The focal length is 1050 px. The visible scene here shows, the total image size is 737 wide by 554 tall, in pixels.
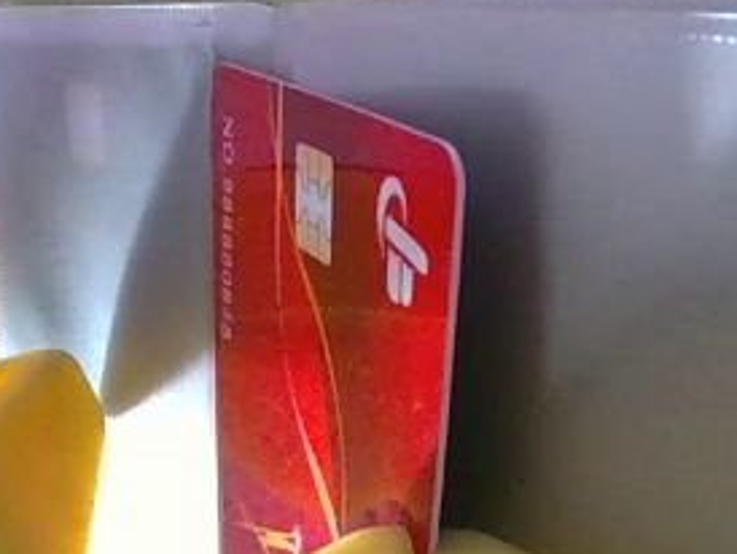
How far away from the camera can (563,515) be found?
0.349 feet

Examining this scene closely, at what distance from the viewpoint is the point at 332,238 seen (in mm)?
104

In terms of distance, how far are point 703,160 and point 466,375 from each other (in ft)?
0.118

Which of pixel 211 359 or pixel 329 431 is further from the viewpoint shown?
pixel 211 359

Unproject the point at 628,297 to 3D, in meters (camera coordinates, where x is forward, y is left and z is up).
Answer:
(0.096, -0.024, -0.002)

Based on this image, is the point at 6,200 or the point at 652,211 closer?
the point at 652,211

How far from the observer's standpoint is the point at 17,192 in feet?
0.574

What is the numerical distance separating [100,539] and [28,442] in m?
0.050

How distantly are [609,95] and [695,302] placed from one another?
0.066 feet

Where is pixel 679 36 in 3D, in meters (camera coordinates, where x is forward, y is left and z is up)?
(0.087, -0.027, 0.021)

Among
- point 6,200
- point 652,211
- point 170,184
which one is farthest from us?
point 6,200

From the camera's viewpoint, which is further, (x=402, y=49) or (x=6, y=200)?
(x=6, y=200)

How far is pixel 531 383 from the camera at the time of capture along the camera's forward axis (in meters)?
0.106

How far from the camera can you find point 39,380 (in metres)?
0.138

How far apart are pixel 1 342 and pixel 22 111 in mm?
44

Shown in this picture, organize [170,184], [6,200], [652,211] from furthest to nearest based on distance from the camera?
[6,200], [170,184], [652,211]

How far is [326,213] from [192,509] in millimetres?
67

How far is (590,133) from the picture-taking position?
96 mm

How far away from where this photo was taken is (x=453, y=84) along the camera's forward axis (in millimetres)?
106

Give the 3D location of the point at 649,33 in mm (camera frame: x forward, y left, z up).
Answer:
(89, -25, 21)

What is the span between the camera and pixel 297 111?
4.22 inches

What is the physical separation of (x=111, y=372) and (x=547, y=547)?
81mm

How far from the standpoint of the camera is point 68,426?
14.3 cm
